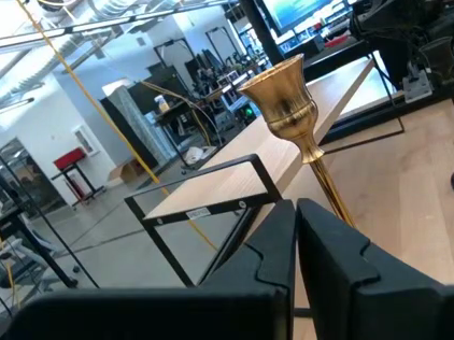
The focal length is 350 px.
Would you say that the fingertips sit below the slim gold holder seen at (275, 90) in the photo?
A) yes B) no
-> A)
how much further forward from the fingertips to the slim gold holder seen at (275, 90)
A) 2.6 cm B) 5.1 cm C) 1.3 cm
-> B)
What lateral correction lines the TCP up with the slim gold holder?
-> 0.3 cm to the left
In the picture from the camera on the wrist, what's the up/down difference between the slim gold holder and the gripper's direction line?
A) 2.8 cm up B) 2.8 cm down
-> A)
